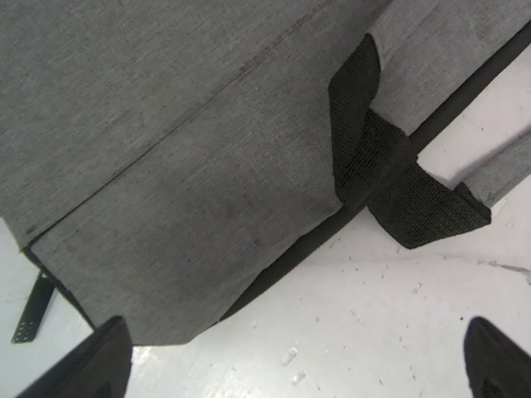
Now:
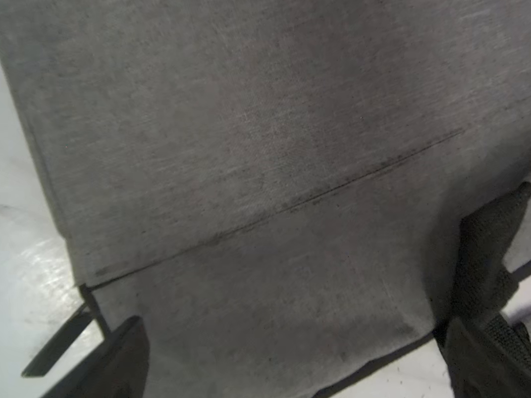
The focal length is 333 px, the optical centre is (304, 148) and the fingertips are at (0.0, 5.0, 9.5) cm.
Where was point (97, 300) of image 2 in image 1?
[36, 254]
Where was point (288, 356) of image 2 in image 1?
[205, 254]
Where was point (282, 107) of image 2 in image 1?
[139, 52]
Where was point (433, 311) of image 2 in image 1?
[335, 183]
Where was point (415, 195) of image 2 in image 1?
[284, 87]
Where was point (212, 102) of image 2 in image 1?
[85, 70]
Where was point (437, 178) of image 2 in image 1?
[300, 66]
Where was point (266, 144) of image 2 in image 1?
[136, 87]
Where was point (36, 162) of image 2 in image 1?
out of view
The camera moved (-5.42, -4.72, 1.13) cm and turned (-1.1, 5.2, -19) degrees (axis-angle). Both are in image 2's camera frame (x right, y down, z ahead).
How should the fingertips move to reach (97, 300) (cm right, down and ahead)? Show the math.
In image 1: (36, 254)
Lens distortion: small
Without the rotation = (36, 254) rotated by (1.1, -5.2, 19) degrees = (-38, 150)
Parallax in y = 150 - 300 = -150 px
Pixels from centre = 150 - 148 = 2 px
Depth = (focal length * move down - pixels from centre * move ahead) / parallax = (333 * (-4.72) - 2 * 1.13) / (-150) = (-1571.76 - 2.26) / (-150) = -1574.02 / (-150) = 10.5 cm
Right of the camera: about -6.5 cm
Down from the camera: about 4.5 cm
Offset = (right, down, depth) - fingertips = (-6.5, 4.5, 10.5) - (0.0, 5.0, 9.5) = (-6.5, -0.5, 1.0) cm
Between the fingers? no
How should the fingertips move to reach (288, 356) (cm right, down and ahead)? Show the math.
In image 1: (205, 254)
Lens distortion: small
Without the rotation = (205, 254) rotated by (1.1, -5.2, 19) degrees = (143, 207)
Parallax in y = 207 - 356 = -149 px
Pixels from centre = 207 - 148 = 59 px
Depth = (focal length * move down - pixels from centre * move ahead) / parallax = (333 * (-4.72) - 59 * 1.13) / (-149) = (-1571.76 - 66.67) / (-149) = -1638.43 / (-149) = 11.0 cm
Right of the camera: about -0.5 cm
Down from the camera: about 6.4 cm
Offset = (right, down, depth) - fingertips = (-0.5, 6.4, 11.0) - (0.0, 5.0, 9.5) = (-0.5, 1.4, 1.5) cm
Between the fingers? no
